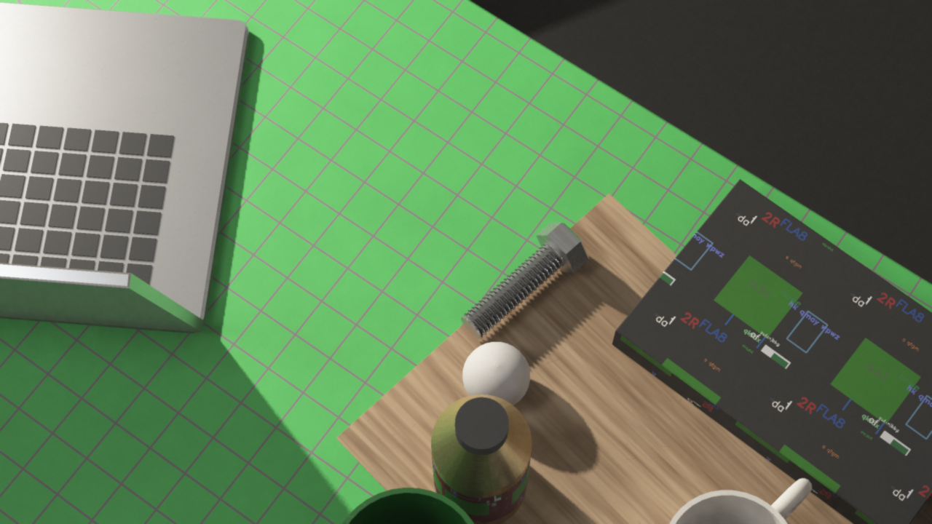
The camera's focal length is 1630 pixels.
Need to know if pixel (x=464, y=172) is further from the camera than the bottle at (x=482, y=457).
yep

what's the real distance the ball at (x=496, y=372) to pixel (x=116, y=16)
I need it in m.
0.381 metres

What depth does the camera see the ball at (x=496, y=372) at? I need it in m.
1.011 metres

